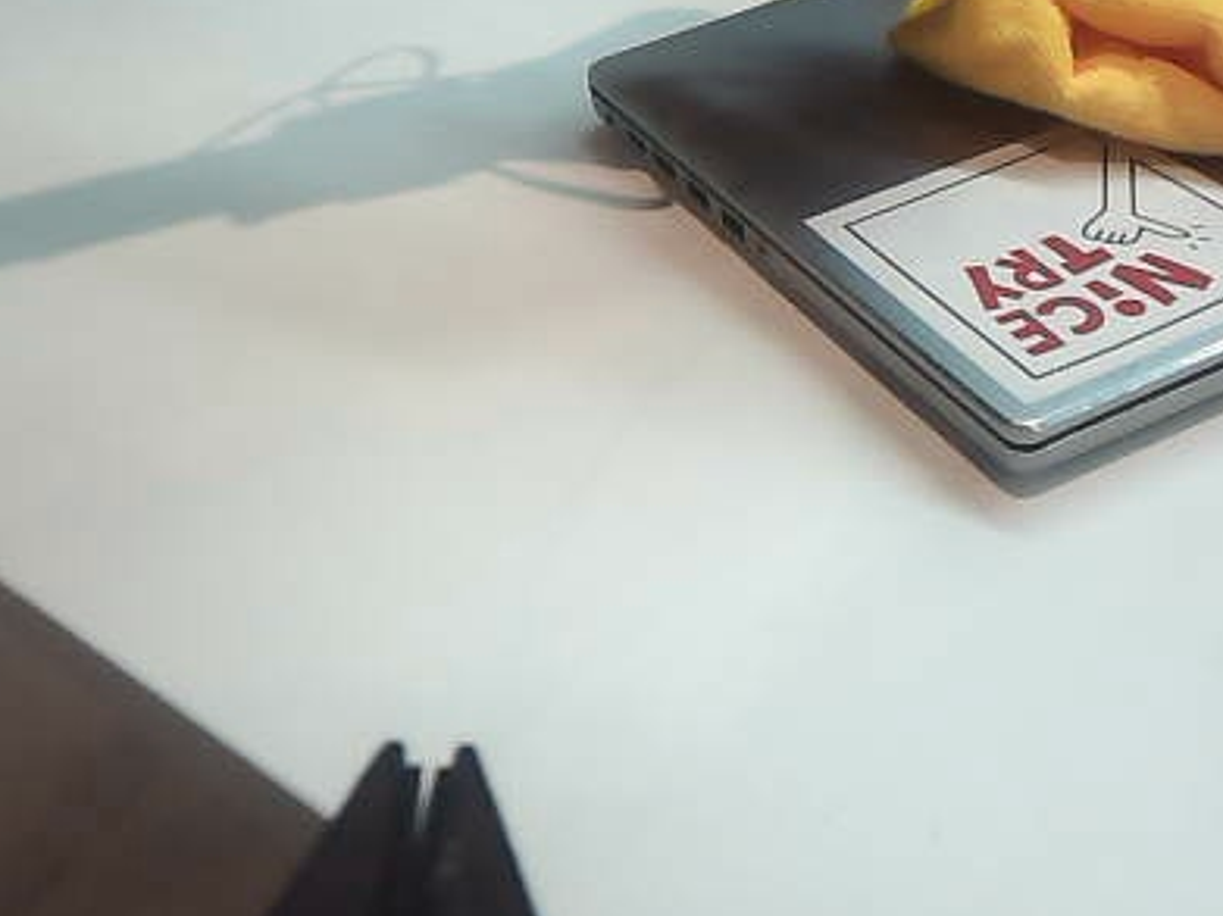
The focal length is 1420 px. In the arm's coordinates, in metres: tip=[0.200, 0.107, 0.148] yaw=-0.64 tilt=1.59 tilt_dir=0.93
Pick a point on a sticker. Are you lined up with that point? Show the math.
Sticker: at (1080, 267)
Going straight down, the gripper lands: below the image
Offset right in the image ≈ 0.114 m
Offset up in the image ≈ 0.229 m
Image right, in the arm's axes = (cos(yaw), sin(yaw)) = (cos(-0.64), sin(-0.64)) = (0.802, -0.597)
Image up, in the arm's axes = (-sin(yaw), cos(yaw)) = (0.597, 0.802)
Move = offset right * image right + offset up * image up = 0.114 * (0.802, -0.597) + 0.229 * (0.597, 0.802) = (0.228, 0.116) m
Target = tip + move = (0.200, 0.107) + (0.228, 0.116) = (0.428, 0.223) m
Length of the move = sqrt(0.228^2 + 0.116^2) = 0.256 m
Lined up (within 0.02 m)? 0.256 >= 0.02, so no
